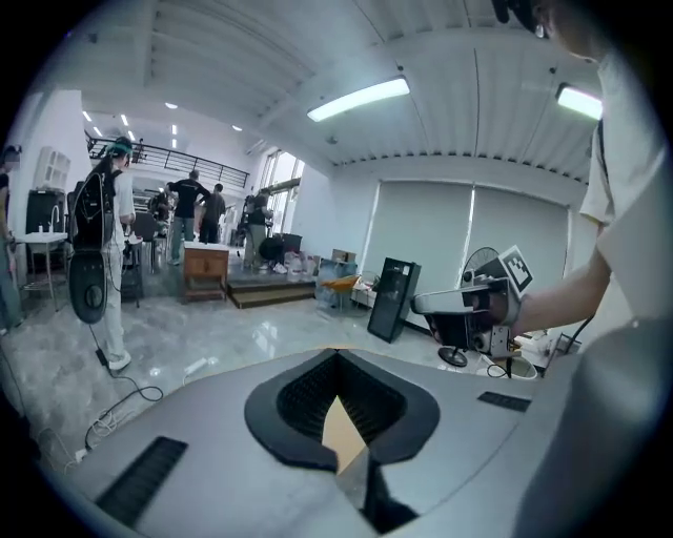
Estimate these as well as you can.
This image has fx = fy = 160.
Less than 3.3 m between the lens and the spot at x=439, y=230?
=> Yes
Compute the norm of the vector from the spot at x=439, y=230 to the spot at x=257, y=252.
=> A string stretched from the spot at x=439, y=230 to the spot at x=257, y=252 would measure 3.71 m.
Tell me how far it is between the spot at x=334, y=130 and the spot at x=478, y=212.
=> The straight-line distance between the spot at x=334, y=130 and the spot at x=478, y=212 is 2.80 m.
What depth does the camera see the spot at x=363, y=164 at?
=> The scene depth at the spot at x=363, y=164 is 3.18 m.
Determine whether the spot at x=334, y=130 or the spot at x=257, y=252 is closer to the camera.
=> Out of the spot at x=334, y=130 and the spot at x=257, y=252, closest to the camera is the spot at x=334, y=130.
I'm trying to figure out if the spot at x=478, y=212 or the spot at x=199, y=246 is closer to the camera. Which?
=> In the comparison between the spot at x=478, y=212 and the spot at x=199, y=246, the closer to the camera is the spot at x=199, y=246.
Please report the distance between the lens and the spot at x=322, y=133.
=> The z-distance from the camera to the spot at x=322, y=133 is 2.38 m.
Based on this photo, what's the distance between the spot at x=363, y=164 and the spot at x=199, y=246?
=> From the spot at x=363, y=164 to the spot at x=199, y=246 it is 3.49 m.
